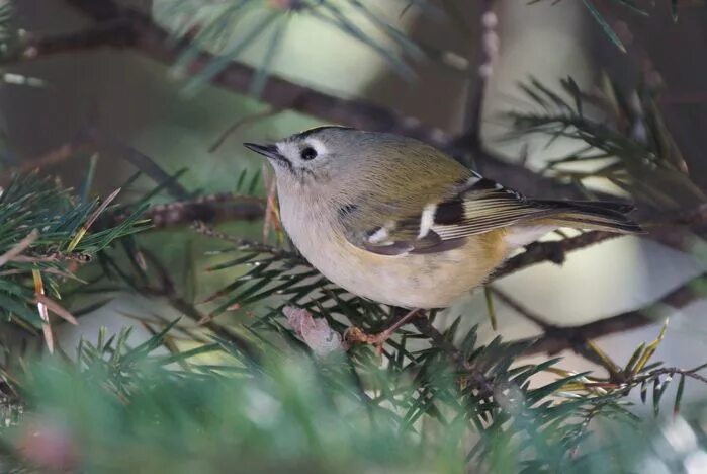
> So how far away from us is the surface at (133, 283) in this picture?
25.0 centimeters.
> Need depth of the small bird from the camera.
28.5 centimeters.
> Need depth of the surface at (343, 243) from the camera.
27.6 centimeters.
